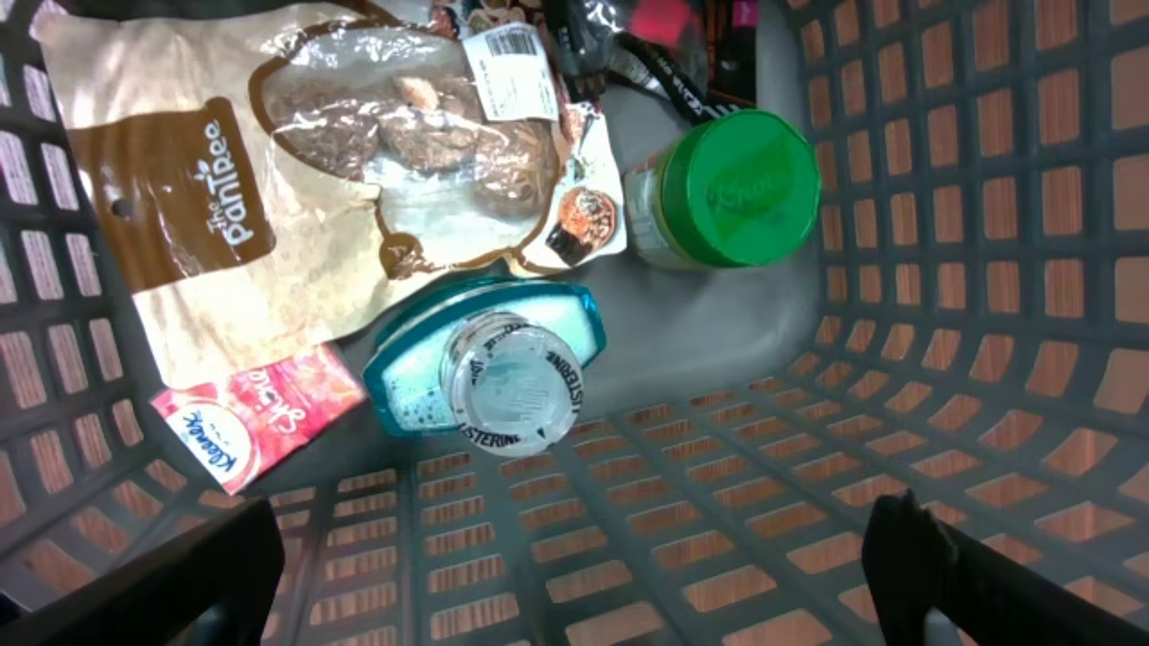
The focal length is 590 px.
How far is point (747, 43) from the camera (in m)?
0.320
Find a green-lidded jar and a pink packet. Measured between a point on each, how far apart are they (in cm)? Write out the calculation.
Green-lidded jar: at (727, 187), depth: about 24.2 cm
Pink packet: at (254, 413), depth: about 25.0 cm
Difference in the image plane: about 22.3 cm
Depth difference = 25.0 - 24.2 = 0.8 cm
Straight-line distance = sqrt(difference in the image plane^2 + depth difference^2) = sqrt(22.3^2 + 0.8^2) = 22.3 cm
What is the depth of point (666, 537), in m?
0.198
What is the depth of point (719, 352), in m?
0.338
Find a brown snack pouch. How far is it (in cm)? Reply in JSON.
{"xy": [236, 180], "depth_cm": 23.8}
